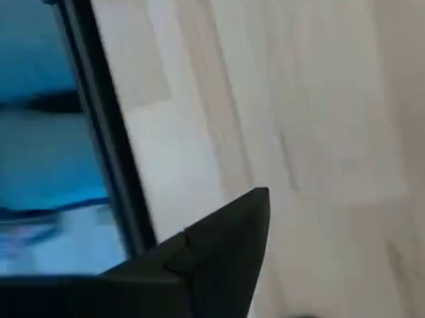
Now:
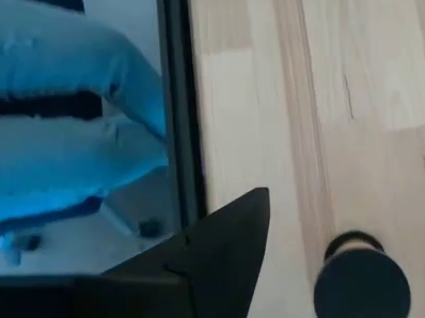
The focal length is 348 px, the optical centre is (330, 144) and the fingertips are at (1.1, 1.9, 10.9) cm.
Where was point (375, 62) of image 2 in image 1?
[317, 111]
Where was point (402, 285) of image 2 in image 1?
out of view
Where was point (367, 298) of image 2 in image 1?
out of view
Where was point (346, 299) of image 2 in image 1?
out of view
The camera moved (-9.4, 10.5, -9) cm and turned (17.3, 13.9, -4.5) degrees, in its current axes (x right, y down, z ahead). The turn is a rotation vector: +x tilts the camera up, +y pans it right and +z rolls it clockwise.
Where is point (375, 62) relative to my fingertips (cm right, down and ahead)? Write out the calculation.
In image 1: (317, 111)
Lens distortion: small
Corrected for the turn = (317, 111) rotated by (-17.3, -13.9, 4.5) degrees = (227, 214)
Disparity in y = 214 - 62 = 152 px
Pixels from centre = 214 - 144 = 70 px
Depth = (focal length * move down - pixels from centre * move ahead) / disparity = (348 * 10.5 - 70 * (-9)) / 152 = (3654 - (-630)) / 152 = 4284 / 152 = 28.2 cm
Right of the camera = (x - centre x) * depth / focal length = (375 - 330) * 28.2 / 348 = 3.6 cm
Down from the camera = (y - centre y) * depth / focal length = (62 - 144) * 28.2 / 348 = -6.6 cm
From the fingertips = (right, down, depth) - fingertips = (3.6, -6.6, 28.2) - (1.1, 1.9, 10.9) = (2.5, -8.5, 17.3) cm
Between the fingers? no
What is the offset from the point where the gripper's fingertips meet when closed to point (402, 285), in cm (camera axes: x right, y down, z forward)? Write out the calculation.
In image 1: out of view, so can't triangulate
Depth: about 16.2 cm
Right of the camera = (x - centre x) * depth / focal length = (402 - 330) * 16.2 / 348 = 3.4 cm
Down from the camera = (y - centre y) * depth / focal length = (285 - 144) * 16.2 / 348 = 6.6 cm
From the fingertips = (right, down, depth) - fingertips = (3.4, 6.6, 16.2) - (1.1, 1.9, 10.9) = (2.3, 4.7, 5.3) cm
Between the fingers? no
